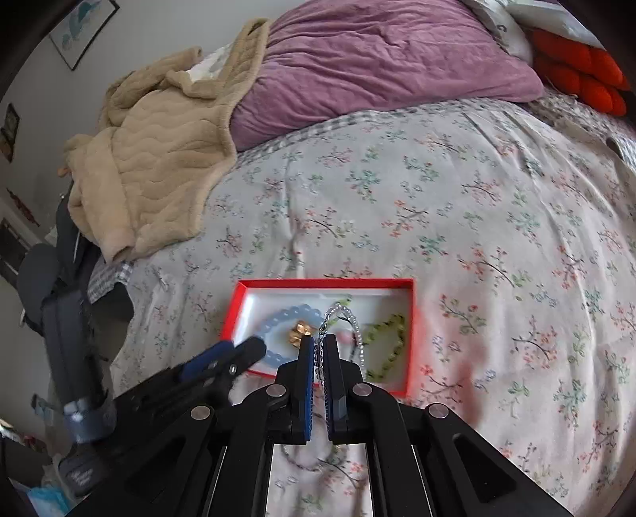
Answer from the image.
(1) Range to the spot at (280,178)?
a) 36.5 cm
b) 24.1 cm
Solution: a
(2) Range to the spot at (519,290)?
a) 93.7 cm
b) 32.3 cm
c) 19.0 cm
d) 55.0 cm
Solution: c
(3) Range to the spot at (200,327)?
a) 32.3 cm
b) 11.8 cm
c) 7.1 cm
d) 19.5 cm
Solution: a
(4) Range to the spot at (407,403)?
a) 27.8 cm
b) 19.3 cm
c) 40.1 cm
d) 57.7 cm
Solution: b
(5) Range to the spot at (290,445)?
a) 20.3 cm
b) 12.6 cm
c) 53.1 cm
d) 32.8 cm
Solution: a
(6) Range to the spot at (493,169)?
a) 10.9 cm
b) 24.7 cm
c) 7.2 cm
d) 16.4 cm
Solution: b
